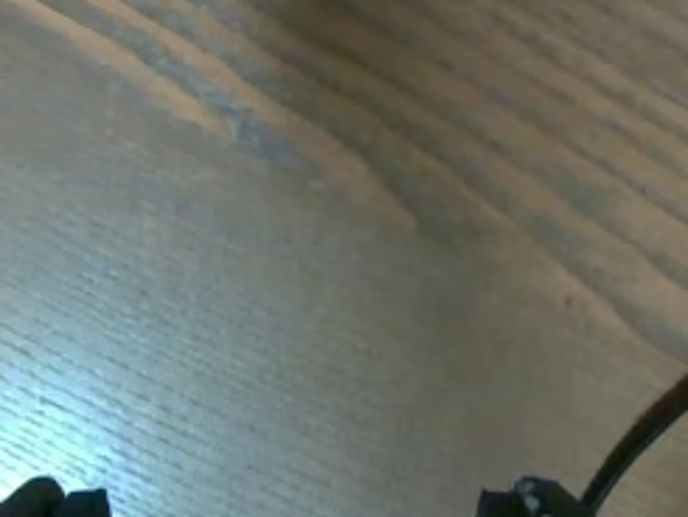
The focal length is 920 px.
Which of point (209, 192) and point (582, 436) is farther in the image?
point (582, 436)

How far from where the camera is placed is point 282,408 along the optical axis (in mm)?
270

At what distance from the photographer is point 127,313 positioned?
26.1 centimetres

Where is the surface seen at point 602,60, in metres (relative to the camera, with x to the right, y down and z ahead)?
(0.078, -0.060, 0.278)

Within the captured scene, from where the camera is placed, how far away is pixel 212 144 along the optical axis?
262 mm

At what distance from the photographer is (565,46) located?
0.28 metres

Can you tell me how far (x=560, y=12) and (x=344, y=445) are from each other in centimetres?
14.4

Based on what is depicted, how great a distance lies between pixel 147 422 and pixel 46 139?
0.09 metres

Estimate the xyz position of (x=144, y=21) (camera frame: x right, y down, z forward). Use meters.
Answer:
(-0.058, -0.068, 0.257)

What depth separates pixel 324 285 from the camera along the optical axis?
0.27 metres

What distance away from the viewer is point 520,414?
0.28 metres

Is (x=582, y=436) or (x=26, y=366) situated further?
(x=582, y=436)

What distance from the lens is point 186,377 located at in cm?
26.5

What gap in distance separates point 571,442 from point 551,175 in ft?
0.27

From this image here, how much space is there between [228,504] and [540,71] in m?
0.16

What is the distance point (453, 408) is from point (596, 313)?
52mm

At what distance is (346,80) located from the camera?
267mm

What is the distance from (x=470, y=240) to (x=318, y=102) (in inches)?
2.40

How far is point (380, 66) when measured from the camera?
10.55 inches

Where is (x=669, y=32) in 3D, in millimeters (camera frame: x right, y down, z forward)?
(99, -69, 280)
